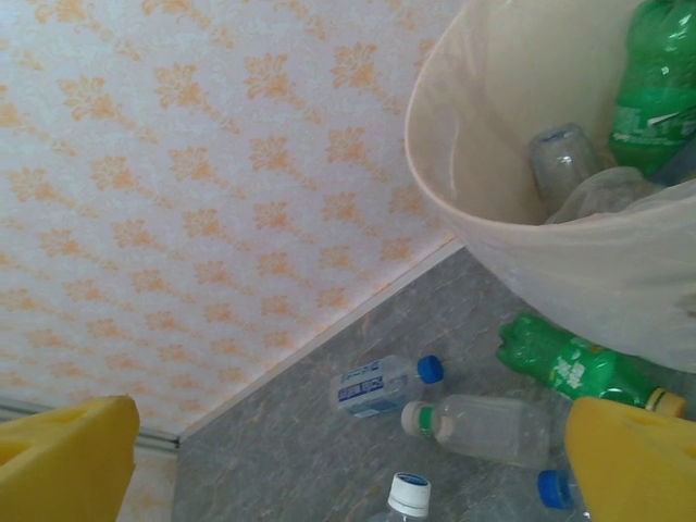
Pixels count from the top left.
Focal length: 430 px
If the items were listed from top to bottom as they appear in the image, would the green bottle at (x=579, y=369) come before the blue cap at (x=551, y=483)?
yes

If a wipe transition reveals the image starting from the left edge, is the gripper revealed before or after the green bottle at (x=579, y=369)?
before

